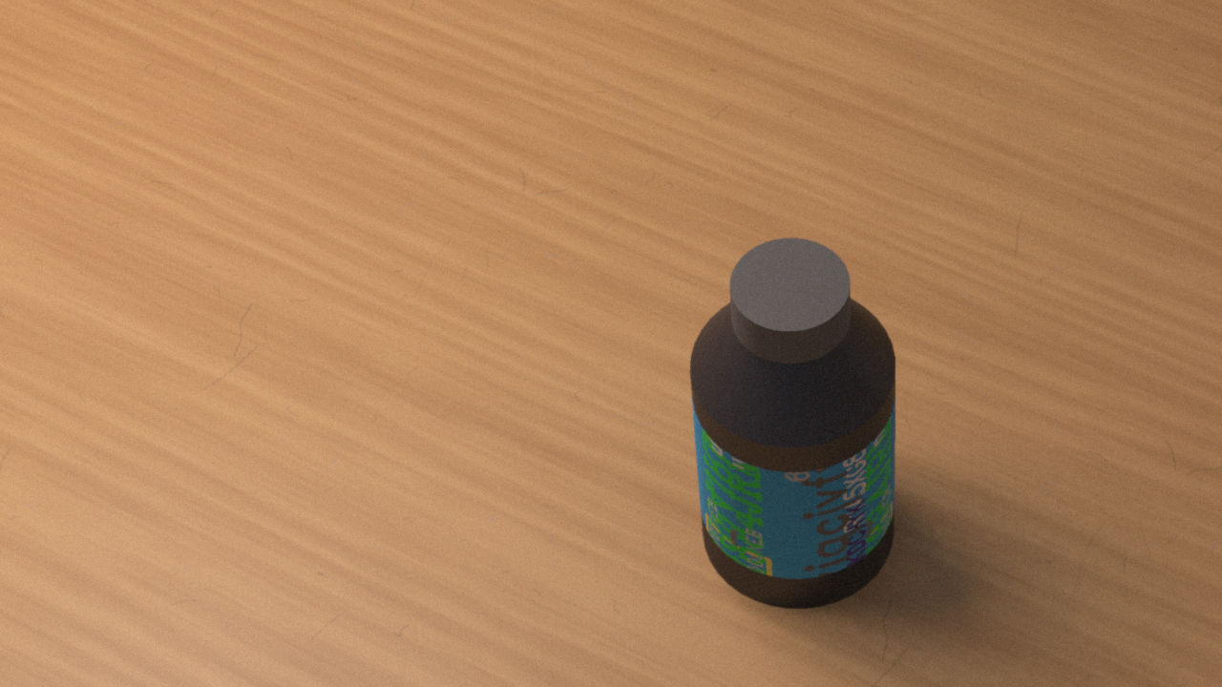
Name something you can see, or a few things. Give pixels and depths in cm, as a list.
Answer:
- bottle (794, 430): 76.4 cm

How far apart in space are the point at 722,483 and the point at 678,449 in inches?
2.69

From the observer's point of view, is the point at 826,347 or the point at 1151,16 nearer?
the point at 826,347

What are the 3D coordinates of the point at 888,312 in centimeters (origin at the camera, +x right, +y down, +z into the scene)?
(8.1, -0.9, 88.5)

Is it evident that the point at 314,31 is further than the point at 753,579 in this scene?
Yes

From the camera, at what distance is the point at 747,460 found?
2.542ft

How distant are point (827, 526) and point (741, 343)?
0.206 ft

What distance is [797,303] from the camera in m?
0.751

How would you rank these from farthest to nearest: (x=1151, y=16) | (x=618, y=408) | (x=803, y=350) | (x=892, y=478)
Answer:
1. (x=1151, y=16)
2. (x=618, y=408)
3. (x=892, y=478)
4. (x=803, y=350)

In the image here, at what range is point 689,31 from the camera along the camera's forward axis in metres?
0.960

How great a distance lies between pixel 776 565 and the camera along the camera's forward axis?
2.652 feet

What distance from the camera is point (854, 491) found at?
788 mm

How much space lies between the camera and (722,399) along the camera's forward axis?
0.769 m

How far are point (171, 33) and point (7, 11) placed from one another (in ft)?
0.186

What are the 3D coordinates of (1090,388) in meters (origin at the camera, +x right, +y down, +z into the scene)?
(0.136, 0.013, 0.863)

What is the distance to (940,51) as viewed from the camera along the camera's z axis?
94.7 centimetres

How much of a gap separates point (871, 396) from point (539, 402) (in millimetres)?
136

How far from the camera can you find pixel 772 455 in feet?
2.523
